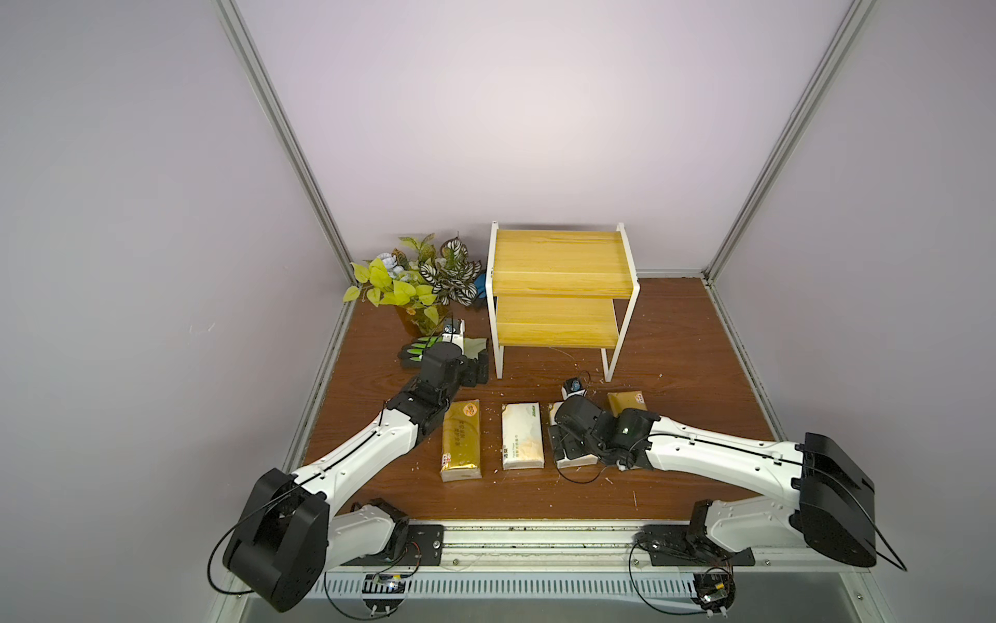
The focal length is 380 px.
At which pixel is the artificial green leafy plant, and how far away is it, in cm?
(420, 273), 84.8 cm
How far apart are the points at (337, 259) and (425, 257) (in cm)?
37.3
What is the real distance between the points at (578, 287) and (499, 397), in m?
0.386
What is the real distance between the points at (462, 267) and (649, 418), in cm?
55.1
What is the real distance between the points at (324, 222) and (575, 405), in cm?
88.7
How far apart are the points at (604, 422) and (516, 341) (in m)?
0.314
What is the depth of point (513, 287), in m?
0.748
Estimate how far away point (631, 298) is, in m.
0.733
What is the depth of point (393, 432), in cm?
55.6
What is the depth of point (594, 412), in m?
0.623
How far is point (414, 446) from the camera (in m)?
0.598
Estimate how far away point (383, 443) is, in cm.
53.5
